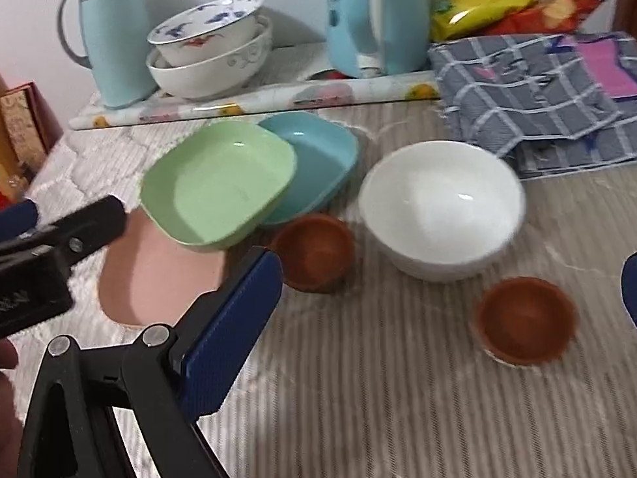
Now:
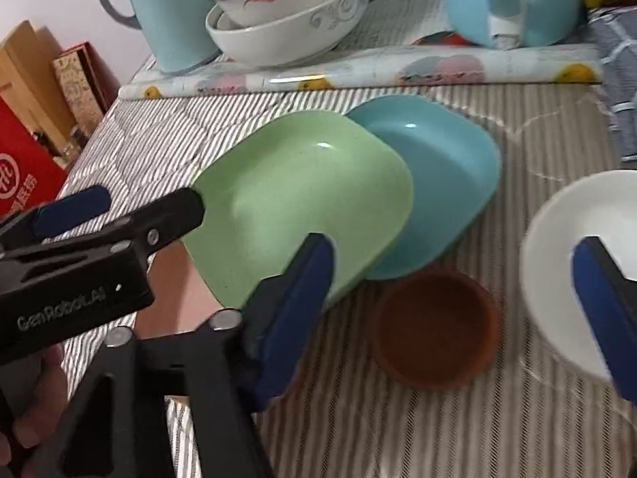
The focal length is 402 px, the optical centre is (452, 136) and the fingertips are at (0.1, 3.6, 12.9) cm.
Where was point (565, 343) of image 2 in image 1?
[402, 257]
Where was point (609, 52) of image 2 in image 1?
[440, 71]
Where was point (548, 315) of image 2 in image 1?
[386, 239]
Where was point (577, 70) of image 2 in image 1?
[422, 89]
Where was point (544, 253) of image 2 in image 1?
[376, 193]
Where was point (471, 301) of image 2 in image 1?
[338, 235]
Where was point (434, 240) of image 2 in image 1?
[310, 199]
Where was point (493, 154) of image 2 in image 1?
[354, 146]
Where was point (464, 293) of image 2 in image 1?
[332, 229]
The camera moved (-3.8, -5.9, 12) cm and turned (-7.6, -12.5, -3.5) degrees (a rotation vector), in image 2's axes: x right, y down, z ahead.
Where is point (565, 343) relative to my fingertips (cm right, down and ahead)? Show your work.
Same point in image 1: (402, 257)
Lens distortion: too large to triangulate
Depth by eye ≈ 16.3 cm
Right of the camera ≈ 5.3 cm
Down from the camera ≈ 9.6 cm
From the fingertips = (right, down, depth) − fingertips = (5.3, 9.6, 16.3) − (0.1, 3.6, 12.9) = (5.2, 6.0, 3.4) cm
Between the fingers? no
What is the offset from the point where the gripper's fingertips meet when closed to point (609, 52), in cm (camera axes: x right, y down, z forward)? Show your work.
Same point in image 1: (440, 71)
Lens distortion: too large to triangulate
Depth by eye ≈ 30.0 cm
Right of the camera ≈ 12.7 cm
Down from the camera ≈ -6.7 cm
From the fingertips = (right, down, depth) − fingertips = (12.7, -6.7, 30.0) − (0.1, 3.6, 12.9) = (12.6, -10.3, 17.1) cm
Between the fingers? no
